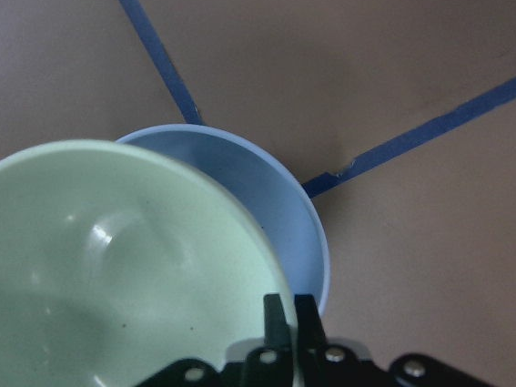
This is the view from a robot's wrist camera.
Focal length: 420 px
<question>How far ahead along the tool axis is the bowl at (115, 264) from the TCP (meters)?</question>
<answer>It's 0.023 m.</answer>
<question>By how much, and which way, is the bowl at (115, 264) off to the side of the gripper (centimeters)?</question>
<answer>7.4 cm left, roughly.</answer>
